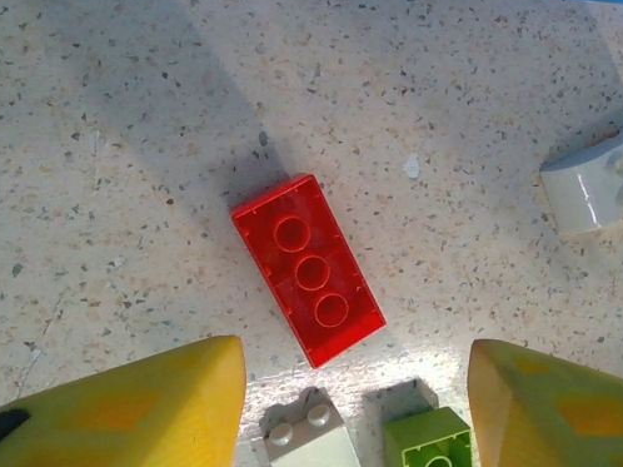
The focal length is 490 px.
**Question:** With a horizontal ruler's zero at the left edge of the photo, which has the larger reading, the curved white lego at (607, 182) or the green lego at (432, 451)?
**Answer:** the curved white lego

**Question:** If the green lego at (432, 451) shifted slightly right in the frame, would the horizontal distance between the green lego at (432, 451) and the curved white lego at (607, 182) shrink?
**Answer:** yes

